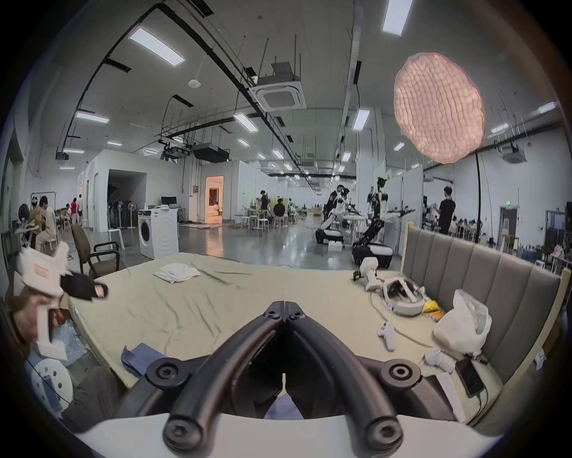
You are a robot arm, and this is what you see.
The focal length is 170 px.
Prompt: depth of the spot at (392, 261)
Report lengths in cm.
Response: Roughly 281.0 cm

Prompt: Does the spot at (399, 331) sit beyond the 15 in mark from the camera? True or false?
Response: True

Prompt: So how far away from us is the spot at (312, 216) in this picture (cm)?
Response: Roughly 717.5 cm

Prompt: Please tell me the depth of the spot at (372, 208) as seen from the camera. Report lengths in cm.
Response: Roughly 269.5 cm

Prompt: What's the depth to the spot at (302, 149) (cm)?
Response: Roughly 786.5 cm

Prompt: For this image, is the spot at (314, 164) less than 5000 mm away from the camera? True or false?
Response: False

